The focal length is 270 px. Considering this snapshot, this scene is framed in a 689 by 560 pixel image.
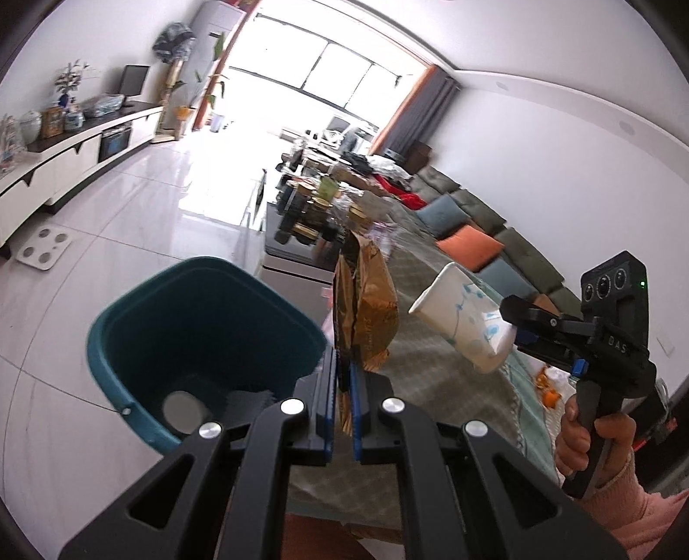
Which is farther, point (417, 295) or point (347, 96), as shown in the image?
point (347, 96)

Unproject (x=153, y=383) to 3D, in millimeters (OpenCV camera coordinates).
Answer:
(-227, 121, 241)

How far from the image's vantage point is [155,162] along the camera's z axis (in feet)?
5.38

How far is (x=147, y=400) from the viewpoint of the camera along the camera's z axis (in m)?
0.23

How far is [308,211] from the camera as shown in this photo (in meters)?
1.05

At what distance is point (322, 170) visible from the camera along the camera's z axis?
68.90 inches

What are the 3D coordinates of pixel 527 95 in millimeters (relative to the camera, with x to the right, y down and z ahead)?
(1955, -1993, 1831)

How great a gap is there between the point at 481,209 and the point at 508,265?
2.405 feet

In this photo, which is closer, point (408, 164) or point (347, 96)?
point (408, 164)

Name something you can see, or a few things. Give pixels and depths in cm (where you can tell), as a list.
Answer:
- cloth (434, 388): 19.2 cm
- gold wrapper (365, 310): 11.1 cm
- pink sleeve (626, 506)
- white floor (104, 241)
- teal bin (204, 345): 29.9 cm

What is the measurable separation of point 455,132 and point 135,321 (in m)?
3.73

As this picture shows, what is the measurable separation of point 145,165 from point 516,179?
10.550ft

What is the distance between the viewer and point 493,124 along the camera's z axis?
7.725 feet

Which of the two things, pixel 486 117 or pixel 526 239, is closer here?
pixel 526 239

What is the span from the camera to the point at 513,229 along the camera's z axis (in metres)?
1.86

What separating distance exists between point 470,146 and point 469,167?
324 millimetres

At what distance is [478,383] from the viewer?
233 millimetres

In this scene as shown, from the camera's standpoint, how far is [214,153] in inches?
91.69
